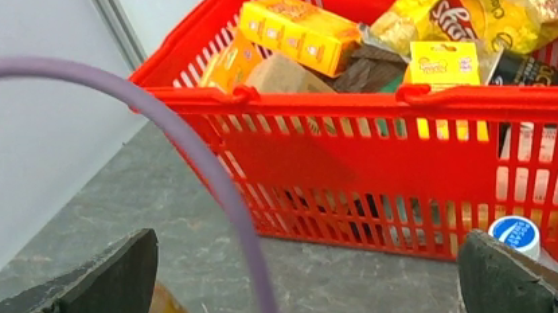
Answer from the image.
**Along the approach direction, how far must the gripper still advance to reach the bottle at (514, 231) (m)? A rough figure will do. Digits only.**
0.10

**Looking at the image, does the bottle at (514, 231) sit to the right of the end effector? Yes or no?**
Yes

